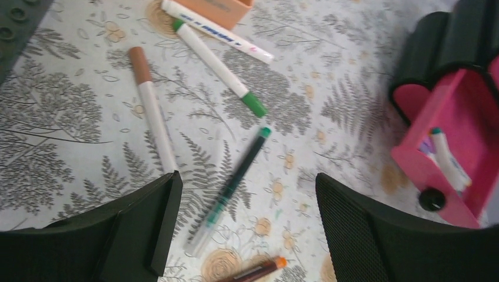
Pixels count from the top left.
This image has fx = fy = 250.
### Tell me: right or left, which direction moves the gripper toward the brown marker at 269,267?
Right.

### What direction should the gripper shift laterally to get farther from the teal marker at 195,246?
Right.

